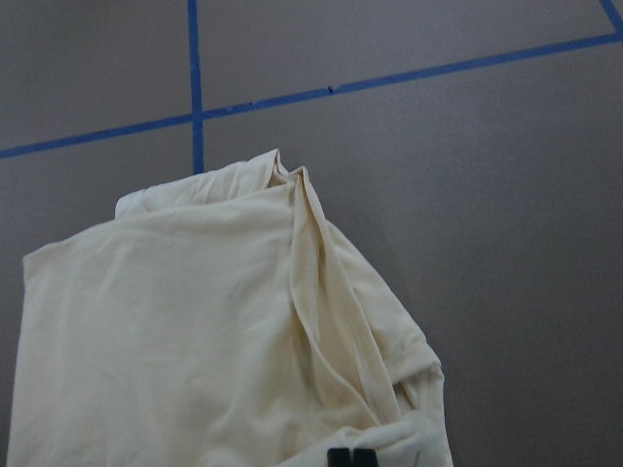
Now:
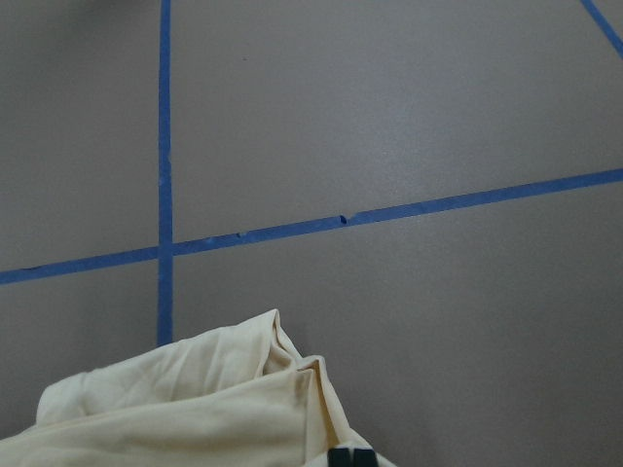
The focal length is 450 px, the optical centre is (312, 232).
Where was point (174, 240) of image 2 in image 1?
[203, 109]
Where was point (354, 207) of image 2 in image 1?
[340, 81]
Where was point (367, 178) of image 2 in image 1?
[351, 59]
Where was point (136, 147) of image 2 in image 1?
[172, 43]
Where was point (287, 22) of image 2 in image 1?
out of view
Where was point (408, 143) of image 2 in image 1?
[385, 31]
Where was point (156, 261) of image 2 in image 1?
[190, 123]
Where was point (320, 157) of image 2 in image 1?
[315, 44]
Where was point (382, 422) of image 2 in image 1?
[351, 221]
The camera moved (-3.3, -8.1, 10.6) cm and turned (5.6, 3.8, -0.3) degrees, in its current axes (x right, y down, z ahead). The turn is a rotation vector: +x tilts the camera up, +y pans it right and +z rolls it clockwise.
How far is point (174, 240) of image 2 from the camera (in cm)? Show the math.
Same point in image 1: (203, 109)
Lens distortion: small
Corrected for the turn = (203, 109) rotated by (-5.6, -3.8, 0.3) degrees = (174, 153)
Parallax in y = 153 - 240 = -87 px
Pixels from centre = 153 - 232 = -79 px
Depth = (focal length * move down - pixels from centre * move ahead) / parallax = (450 * (-8.1) - (-79) * 10.6) / (-87) = (-3645 - (-837.4)) / (-87) = -2807.6 / (-87) = 32.3 cm
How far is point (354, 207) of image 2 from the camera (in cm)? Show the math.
Same point in image 1: (340, 81)
Lens distortion: small
Corrected for the turn = (340, 81) rotated by (-5.6, -3.8, 0.3) degrees = (310, 129)
Parallax in y = 129 - 207 = -78 px
Pixels from centre = 129 - 232 = -103 px
Depth = (focal length * move down - pixels from centre * move ahead) / parallax = (450 * (-8.1) - (-103) * 10.6) / (-78) = (-3645 - (-1091.8)) / (-78) = -2553.2 / (-78) = 32.7 cm
